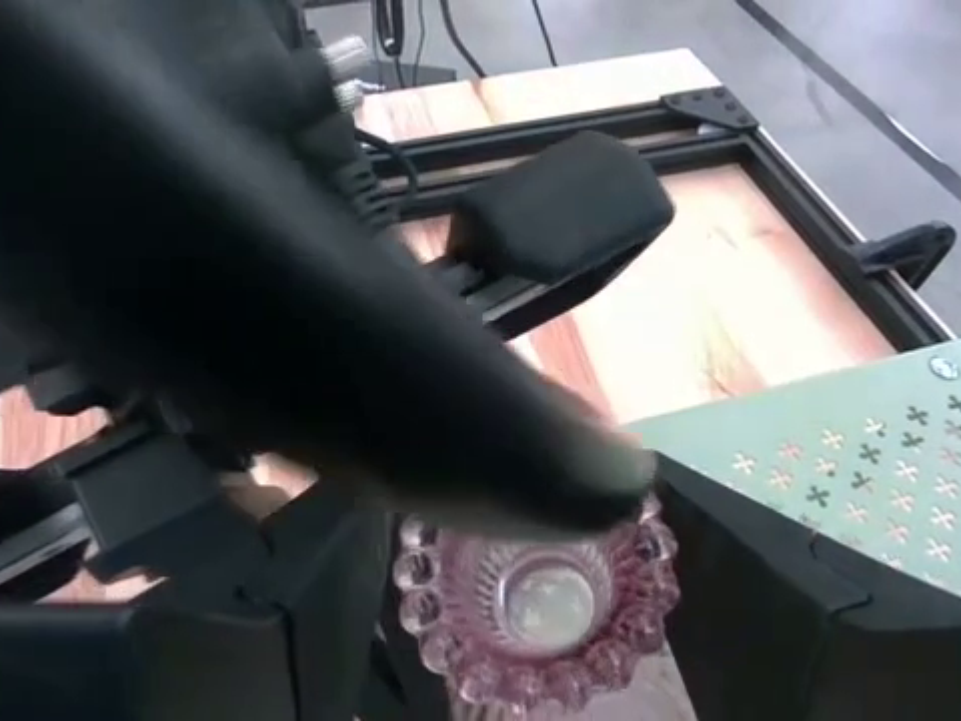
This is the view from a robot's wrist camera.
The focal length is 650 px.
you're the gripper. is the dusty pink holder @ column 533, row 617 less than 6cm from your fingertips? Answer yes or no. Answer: yes
